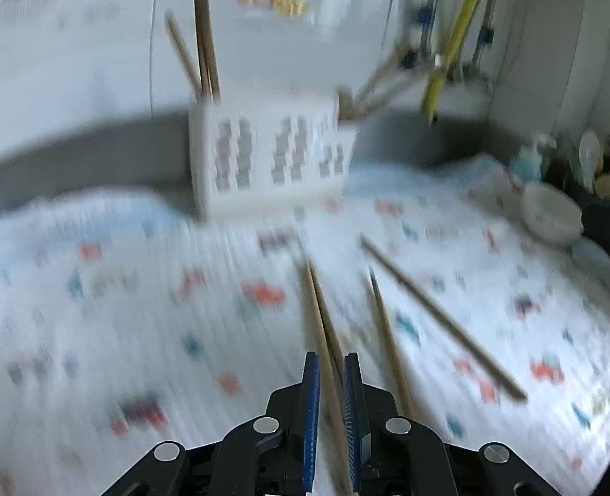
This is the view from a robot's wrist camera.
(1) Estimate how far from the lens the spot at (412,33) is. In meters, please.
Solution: 0.414 m
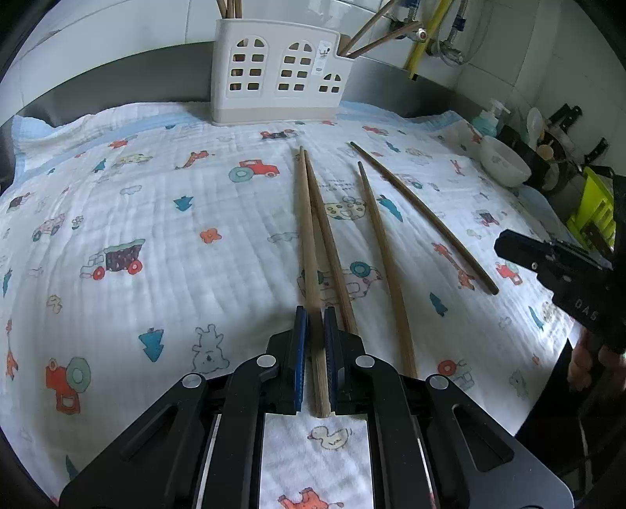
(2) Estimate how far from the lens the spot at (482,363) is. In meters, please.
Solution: 0.123 m
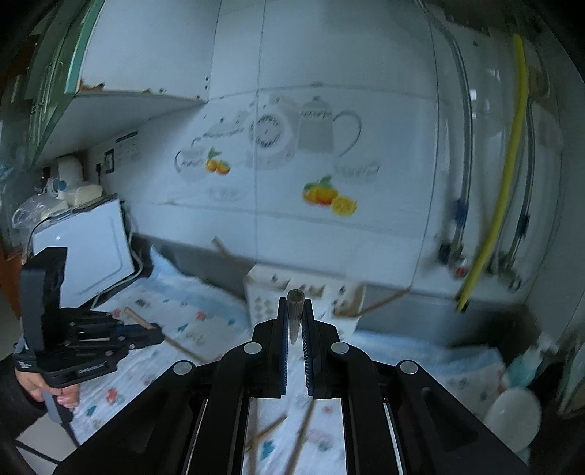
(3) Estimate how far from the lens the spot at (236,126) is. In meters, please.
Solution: 0.391 m
